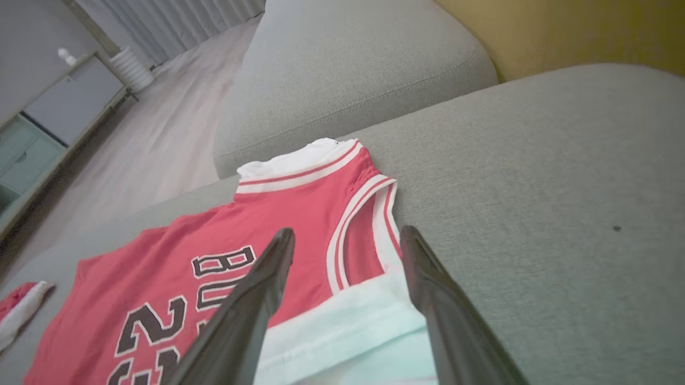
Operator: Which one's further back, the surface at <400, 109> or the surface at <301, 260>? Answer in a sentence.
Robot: The surface at <400, 109> is farther.
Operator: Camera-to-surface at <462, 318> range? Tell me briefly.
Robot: Close to 2.7 inches.
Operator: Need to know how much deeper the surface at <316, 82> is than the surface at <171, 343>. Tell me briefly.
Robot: Estimated 10.4 inches.
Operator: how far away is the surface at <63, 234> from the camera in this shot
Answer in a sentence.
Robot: The depth is 53.3 inches.
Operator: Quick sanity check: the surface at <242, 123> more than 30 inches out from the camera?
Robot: No.
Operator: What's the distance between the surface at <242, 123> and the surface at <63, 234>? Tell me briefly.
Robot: 62.1 inches
